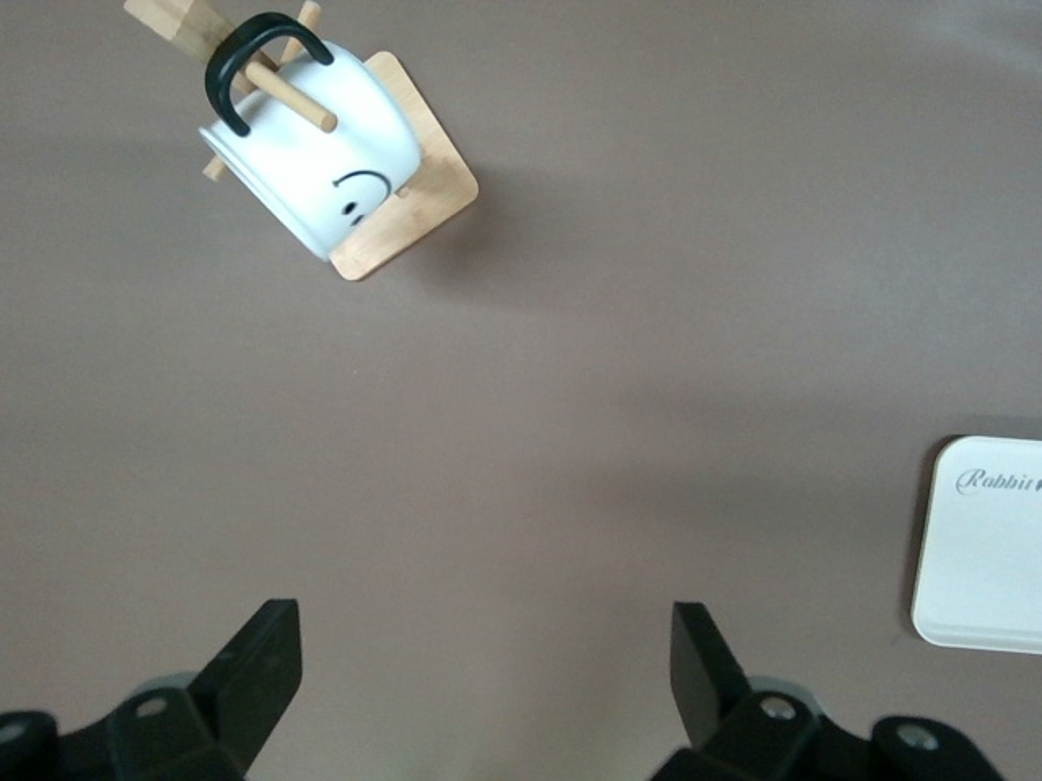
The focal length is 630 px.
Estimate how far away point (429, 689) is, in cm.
68.0
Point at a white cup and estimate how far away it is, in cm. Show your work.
Position in the image: (319, 179)
Edge pixels: (259, 198), (380, 83)
Apparent size = √((380 − 259)² + (198 − 83)²) = 167 px
Physical size ≈ 9.0 cm
Depth = focal length × physical size / apparent size = 630 × 9.0 / 167 = 34.0 cm
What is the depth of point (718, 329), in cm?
61.9
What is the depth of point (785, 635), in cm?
65.8
